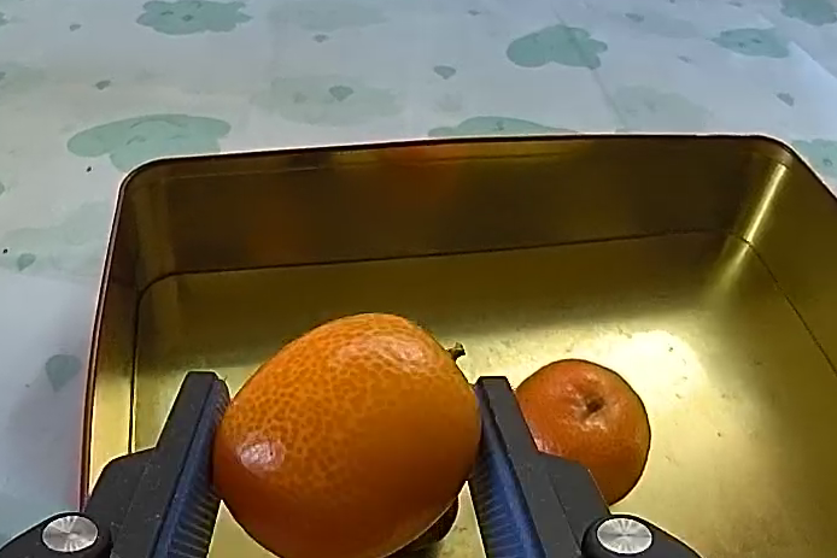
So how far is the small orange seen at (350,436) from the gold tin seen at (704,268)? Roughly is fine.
Roughly 21 centimeters
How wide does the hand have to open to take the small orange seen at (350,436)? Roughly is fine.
Roughly 4 centimeters
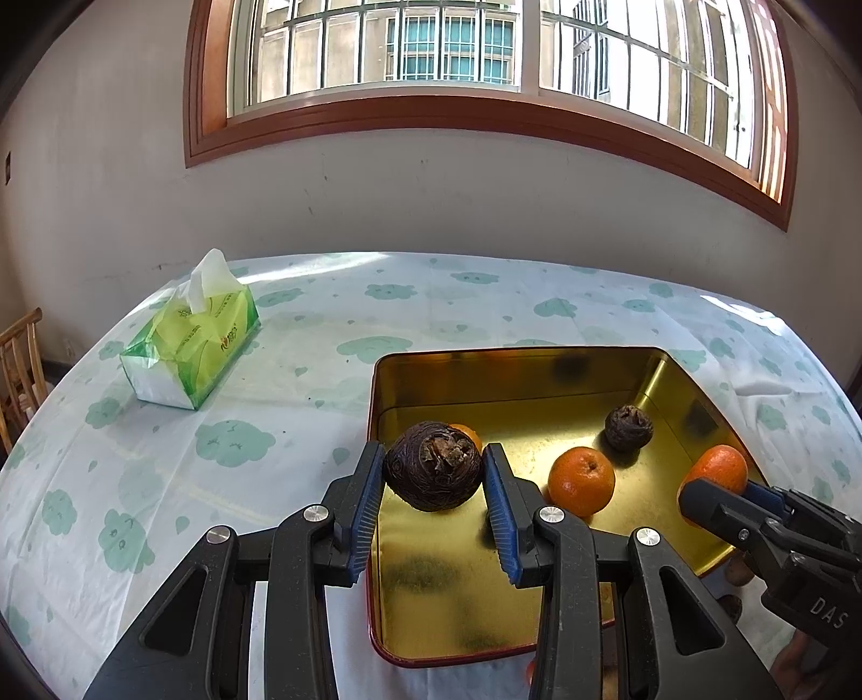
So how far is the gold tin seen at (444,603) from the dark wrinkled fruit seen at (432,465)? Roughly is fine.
Roughly 9 centimeters
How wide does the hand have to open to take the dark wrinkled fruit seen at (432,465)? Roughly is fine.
Roughly 3 centimeters
